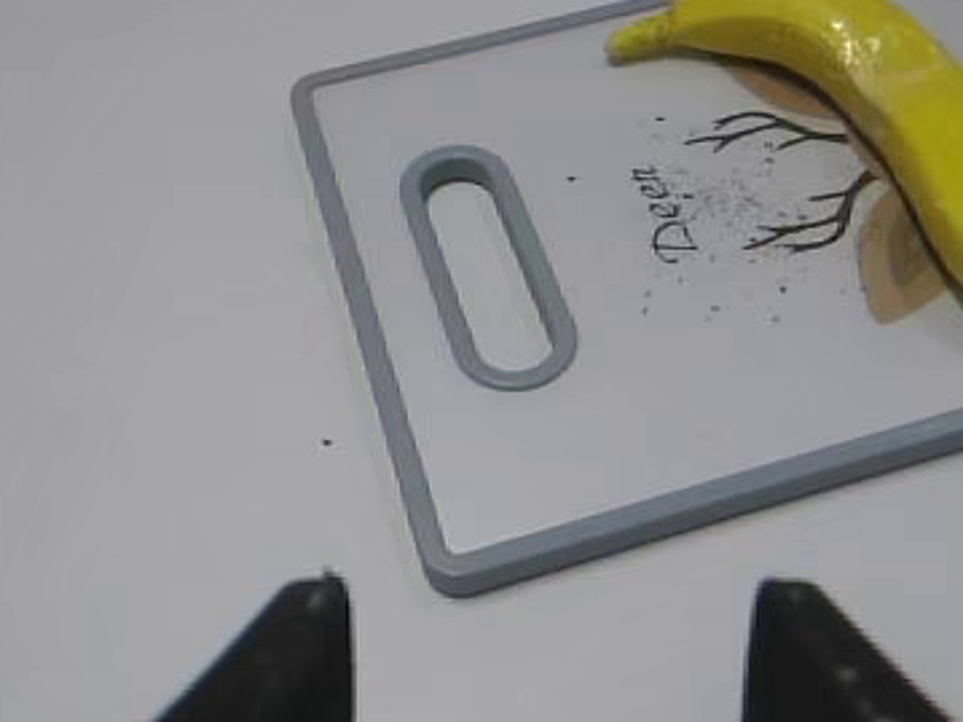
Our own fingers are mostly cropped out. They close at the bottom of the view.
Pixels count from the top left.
Question: Is the board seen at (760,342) located at the right of the gripper, in this picture? (Y/N)
Answer: Y

Question: remaining TCP advance to the board?
Answer: 28.6cm

